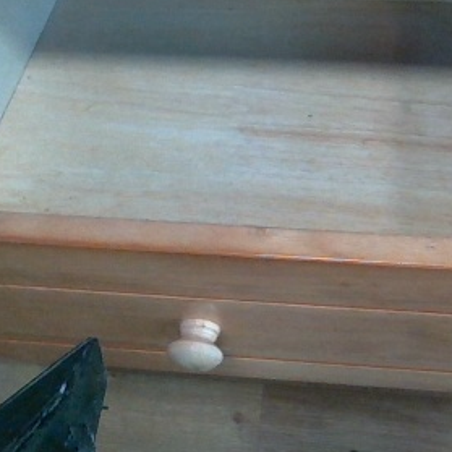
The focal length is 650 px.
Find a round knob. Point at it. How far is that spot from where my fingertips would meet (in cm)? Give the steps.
Where the fingertips would meet: at (353, 355), depth ≈ 10.0 cm
Round knob: at (200, 341), depth ≈ 28.9 cm
Forward = object depth − fingertip depth = 28.9 − 10.0 = 18.9 cm
Right of the fingertips ≈ -5.4 cm
Down from the fingertips ≈ 3.6 cm
Total distance = √(forward² + right² + down²) = √(18.9² + (-5.4)² + 3.6²) = 20.0 cm
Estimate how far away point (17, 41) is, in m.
0.435
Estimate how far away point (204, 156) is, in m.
0.404
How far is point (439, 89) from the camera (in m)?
0.427
